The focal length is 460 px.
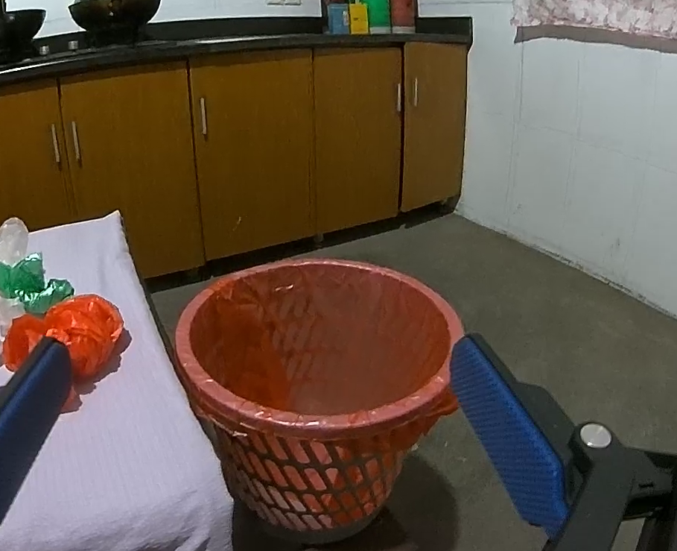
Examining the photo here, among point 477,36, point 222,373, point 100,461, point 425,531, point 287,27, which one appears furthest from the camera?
point 287,27

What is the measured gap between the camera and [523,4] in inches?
53.46

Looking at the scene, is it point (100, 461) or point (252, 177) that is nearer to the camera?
point (100, 461)

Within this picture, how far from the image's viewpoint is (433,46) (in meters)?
1.58

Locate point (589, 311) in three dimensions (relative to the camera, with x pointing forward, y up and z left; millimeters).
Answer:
(1320, -137, -815)

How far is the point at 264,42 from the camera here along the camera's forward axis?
4.042 feet

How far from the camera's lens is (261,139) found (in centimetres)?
138.1

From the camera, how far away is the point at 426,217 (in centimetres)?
197.8

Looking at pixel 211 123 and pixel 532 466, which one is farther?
pixel 211 123

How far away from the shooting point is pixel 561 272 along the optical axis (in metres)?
1.54

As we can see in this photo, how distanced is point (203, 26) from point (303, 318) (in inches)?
61.24

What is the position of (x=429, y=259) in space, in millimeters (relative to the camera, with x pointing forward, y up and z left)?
(1641, 51, -330)

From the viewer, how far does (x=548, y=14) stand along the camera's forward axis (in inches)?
50.91

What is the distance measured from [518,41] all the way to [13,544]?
6.139 ft

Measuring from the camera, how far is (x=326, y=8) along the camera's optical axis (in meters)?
1.75

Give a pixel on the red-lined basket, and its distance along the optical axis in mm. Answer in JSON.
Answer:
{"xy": [319, 385], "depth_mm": 600}

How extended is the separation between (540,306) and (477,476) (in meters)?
0.70

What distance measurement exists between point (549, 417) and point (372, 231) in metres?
1.76
